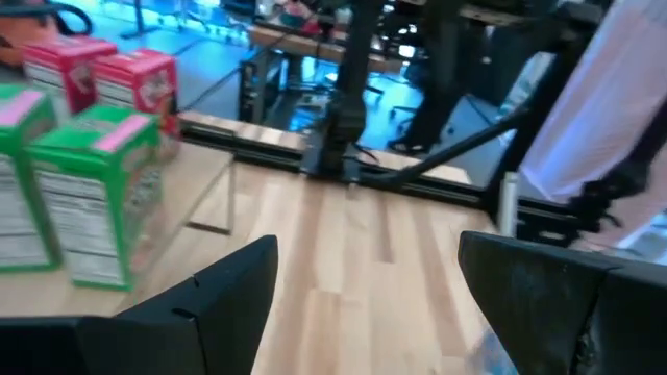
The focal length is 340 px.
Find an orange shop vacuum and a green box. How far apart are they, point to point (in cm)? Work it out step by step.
Orange shop vacuum: at (33, 24), depth ≈ 257.6 cm
Green box: at (94, 156), depth ≈ 19.7 cm
Difference across the image ≈ 252.9 cm
Depth difference = 257.6 - 19.7 = 237.9 cm
Distance = sqrt(difference across the image^2 + depth difference^2) = sqrt(252.9^2 + 237.9^2) = 347.2 cm
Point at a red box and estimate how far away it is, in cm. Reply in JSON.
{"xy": [58, 58], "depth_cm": 30.4}
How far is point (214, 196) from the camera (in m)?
0.616
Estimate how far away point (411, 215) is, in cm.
70.2
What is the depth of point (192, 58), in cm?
371.2
